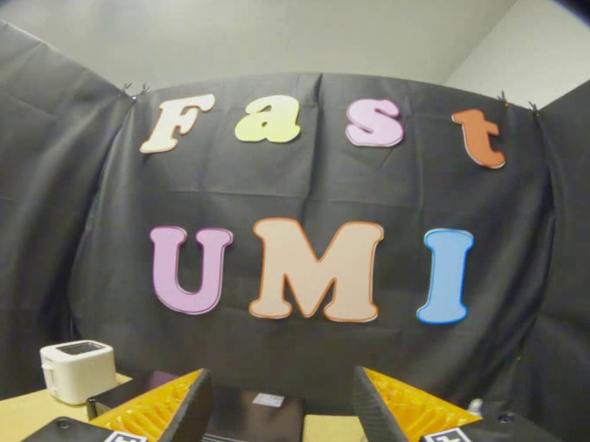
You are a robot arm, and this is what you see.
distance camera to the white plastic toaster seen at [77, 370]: 0.456 meters
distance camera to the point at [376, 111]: 0.881 meters
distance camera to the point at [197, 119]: 0.986 meters
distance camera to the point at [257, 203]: 0.828 meters
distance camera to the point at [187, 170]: 0.912 meters
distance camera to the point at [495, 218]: 0.722 meters
